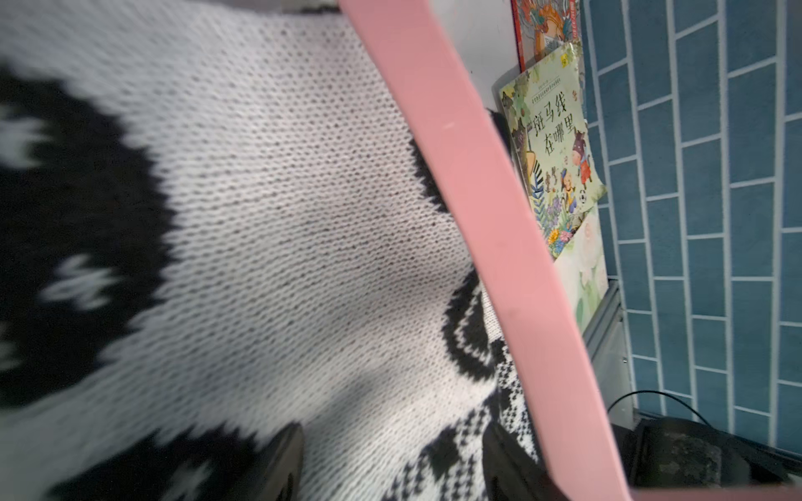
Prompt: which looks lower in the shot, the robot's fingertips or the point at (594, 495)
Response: The point at (594, 495)

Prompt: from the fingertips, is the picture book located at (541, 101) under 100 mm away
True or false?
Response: False

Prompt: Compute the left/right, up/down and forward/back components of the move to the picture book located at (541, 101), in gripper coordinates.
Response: Right 157 mm / up 101 mm / forward 274 mm

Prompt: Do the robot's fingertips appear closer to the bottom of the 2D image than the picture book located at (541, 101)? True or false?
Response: True

